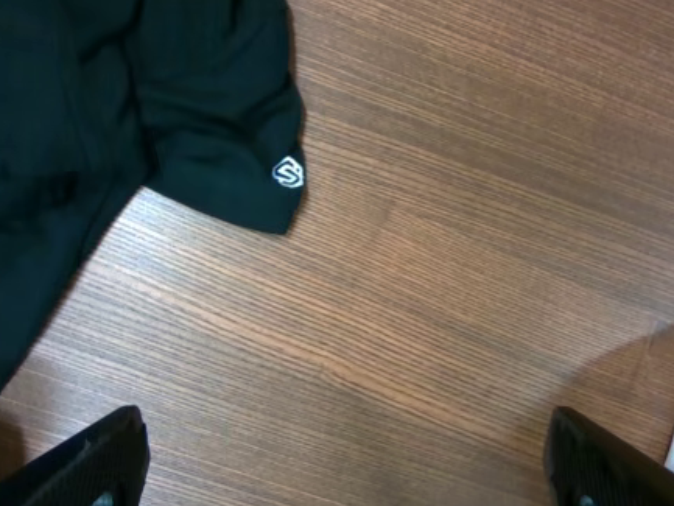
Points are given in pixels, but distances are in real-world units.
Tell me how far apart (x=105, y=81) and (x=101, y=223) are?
0.225ft

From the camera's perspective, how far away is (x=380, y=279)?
0.877 feet

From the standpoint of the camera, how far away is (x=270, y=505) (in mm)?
258

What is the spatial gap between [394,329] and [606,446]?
0.632 ft

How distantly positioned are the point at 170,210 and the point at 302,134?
7.9cm

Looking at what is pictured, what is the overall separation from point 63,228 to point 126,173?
0.041 meters

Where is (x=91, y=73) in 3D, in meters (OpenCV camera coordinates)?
(-0.114, -0.083, 0.235)

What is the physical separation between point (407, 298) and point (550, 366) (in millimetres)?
88

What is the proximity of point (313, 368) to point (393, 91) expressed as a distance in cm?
15.4

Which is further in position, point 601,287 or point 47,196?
point 601,287

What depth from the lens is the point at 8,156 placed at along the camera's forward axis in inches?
9.02

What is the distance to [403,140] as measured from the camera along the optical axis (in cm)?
27.2

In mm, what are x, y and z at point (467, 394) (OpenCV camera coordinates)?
(70, 76, 267)

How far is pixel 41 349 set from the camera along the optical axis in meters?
0.254

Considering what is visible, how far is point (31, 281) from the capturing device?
0.819ft

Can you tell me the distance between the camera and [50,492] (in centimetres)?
6.7

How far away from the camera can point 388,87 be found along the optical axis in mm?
272

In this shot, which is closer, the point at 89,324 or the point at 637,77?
the point at 89,324

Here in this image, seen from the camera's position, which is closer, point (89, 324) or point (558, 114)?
point (89, 324)

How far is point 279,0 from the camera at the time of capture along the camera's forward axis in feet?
0.859

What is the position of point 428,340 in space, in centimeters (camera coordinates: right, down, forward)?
(4.9, 4.6, 26.8)
